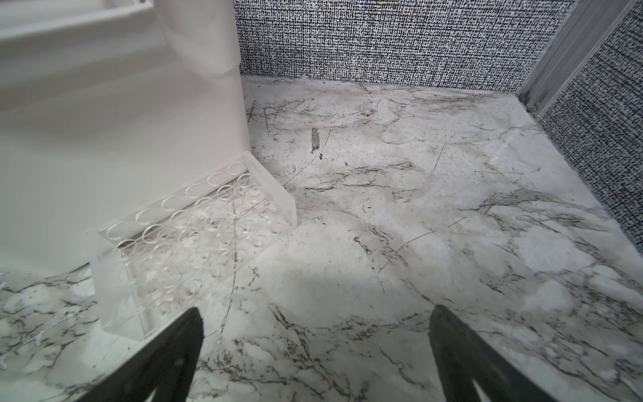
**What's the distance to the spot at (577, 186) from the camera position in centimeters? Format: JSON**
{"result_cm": 23.1}

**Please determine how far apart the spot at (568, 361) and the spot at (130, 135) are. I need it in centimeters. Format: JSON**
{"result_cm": 30.8}

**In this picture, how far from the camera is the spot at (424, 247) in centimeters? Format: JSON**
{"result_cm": 19.0}

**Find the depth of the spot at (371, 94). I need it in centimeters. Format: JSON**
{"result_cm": 34.6}

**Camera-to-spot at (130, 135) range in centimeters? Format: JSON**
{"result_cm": 14.3}

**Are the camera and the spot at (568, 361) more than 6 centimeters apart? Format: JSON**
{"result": true}

